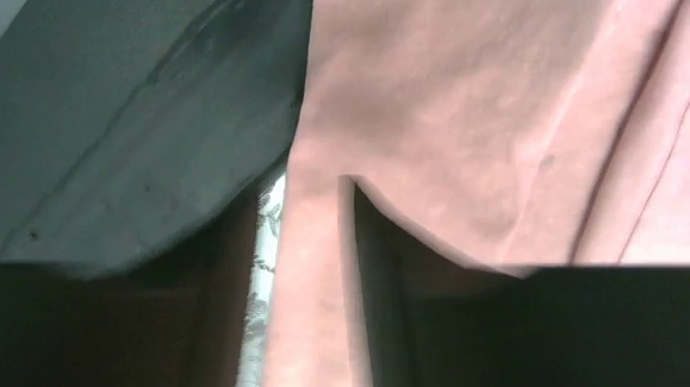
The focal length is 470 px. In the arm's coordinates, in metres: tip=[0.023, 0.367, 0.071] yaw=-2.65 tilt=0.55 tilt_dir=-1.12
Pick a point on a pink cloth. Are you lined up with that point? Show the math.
Pink cloth: pixel (497, 81)
Going straight down, the gripper lands at: (303, 132)
Gap right in the image ≈ 0.079 m
Gap up in the image ≈ 0.021 m
Image right, in the arm's axes = (cos(yaw), sin(yaw)) = (cos(-2.65), sin(-2.65)) = (-0.882, -0.472)
Image up, in the arm's axes = (-sin(yaw), cos(yaw)) = (0.472, -0.882)
Move = gap right × image right + gap up × image up = 0.079 × (-0.882, -0.472) + 0.021 × (0.472, -0.882) = (-0.060, -0.056) m
Target = tip + move = (0.023, 0.367) + (-0.060, -0.056) = (-0.037, 0.311) m
Length of the move = √((-0.060)² + (-0.056)²) = 0.082 m
Lined up (within 0.02 m)? 0.082 ≥ 0.02, so no
